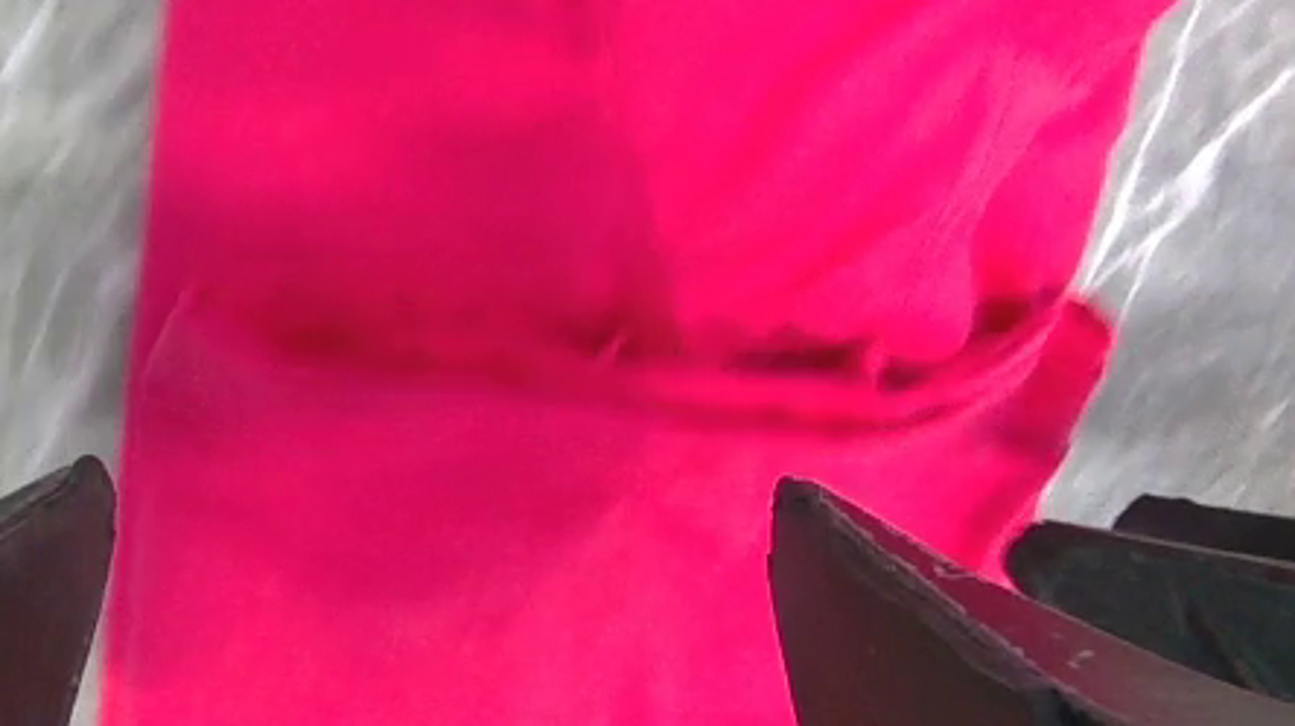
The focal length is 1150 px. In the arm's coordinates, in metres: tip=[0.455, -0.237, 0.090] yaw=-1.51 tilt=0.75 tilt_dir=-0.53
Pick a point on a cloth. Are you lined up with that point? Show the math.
Cloth: at (657, 21)
Where the gripper would land if lowered straight down: (290, 375)
Offset right in the picture ~ 0.071 m
Offset up in the picture ~ 0.061 m
Picture right, in the arm's axes = (cos(yaw), sin(yaw)) = (cos(-1.51), sin(-1.51)) = (0.061, -0.998)
Picture up, in the arm's axes = (-sin(yaw), cos(yaw)) = (0.998, 0.061)
Move = offset right * picture right + offset up * picture up = 0.071 * (0.061, -0.998) + 0.061 * (0.998, 0.061) = (0.065, -0.067) m
Goal = tip + move = (0.455, -0.237) + (0.065, -0.067) = (0.520, -0.304) m
Distance to move = sqrt(0.065**2 + (-0.067)**2) = 0.093 m
Lined up (within 0.02 m)? 0.093 >= 0.02, so no
